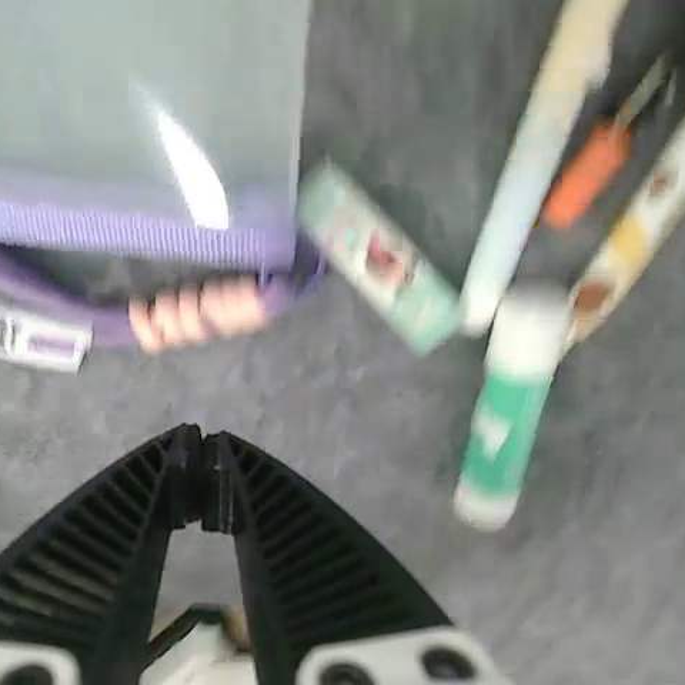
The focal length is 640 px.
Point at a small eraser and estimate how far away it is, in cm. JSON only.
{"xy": [361, 241], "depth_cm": 18.1}
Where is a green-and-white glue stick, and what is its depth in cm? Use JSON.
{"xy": [533, 314], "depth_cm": 18.8}
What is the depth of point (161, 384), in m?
0.213
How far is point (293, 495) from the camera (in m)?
0.110
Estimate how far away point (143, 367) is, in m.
0.210
